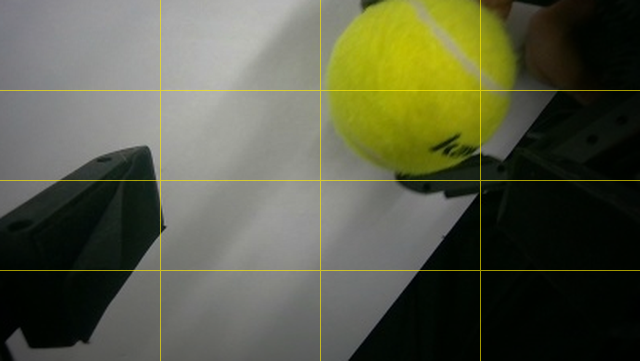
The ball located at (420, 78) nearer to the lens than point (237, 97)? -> Yes.
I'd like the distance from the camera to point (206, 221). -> 18.8 cm.
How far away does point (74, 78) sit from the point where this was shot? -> 16.4 cm.
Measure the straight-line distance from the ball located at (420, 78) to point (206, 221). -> 13.5 cm.
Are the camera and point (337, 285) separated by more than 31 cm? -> No.
